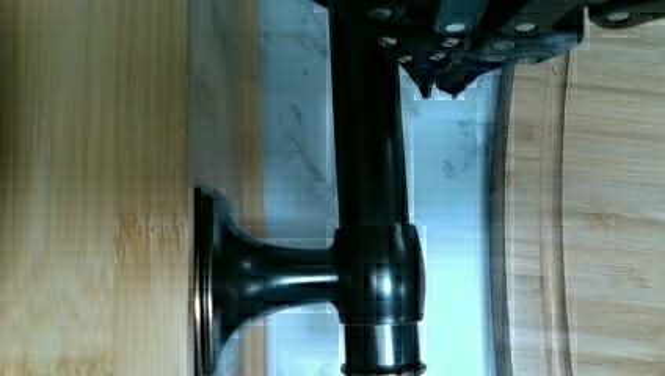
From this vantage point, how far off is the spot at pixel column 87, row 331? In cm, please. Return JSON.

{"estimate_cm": 9.2}

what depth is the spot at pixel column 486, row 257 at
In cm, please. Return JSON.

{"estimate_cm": 20.9}

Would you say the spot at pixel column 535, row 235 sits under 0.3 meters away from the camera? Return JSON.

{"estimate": true}

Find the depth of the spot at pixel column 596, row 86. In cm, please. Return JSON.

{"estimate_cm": 21.5}

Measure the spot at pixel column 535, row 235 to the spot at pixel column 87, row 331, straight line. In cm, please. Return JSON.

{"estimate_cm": 17.1}

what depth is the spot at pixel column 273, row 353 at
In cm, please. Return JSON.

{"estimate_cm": 20.5}

